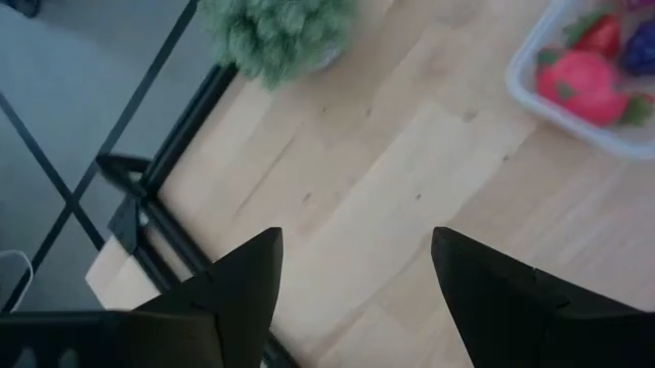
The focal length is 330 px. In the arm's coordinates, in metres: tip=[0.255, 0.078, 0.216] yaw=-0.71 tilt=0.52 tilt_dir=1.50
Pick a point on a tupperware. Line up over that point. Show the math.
Tupperware: at (573, 97)
Where the gripper would land: (417, 219)
Gap right in the image ≈ 0.120 m
Gap up in the image ≈ 0.092 m
Image right, in the arm's axes = (cos(yaw), sin(yaw)) = (cos(-0.71), sin(-0.71)) = (0.758, -0.652)
Image up, in the arm's axes = (-sin(yaw), cos(yaw)) = (0.652, 0.758)
Move = gap right × image right + gap up × image up = 0.120 × (0.758, -0.652) + 0.092 × (0.652, 0.758) = (0.151, -0.009) m
Target = tip + move = (0.255, 0.078) + (0.151, -0.009) = (0.406, 0.069) m
Distance to move = √(0.151² + (-0.009)²) = 0.151 m
Lined up already (within 0.02 m)? 0.151 ≥ 0.02, so no
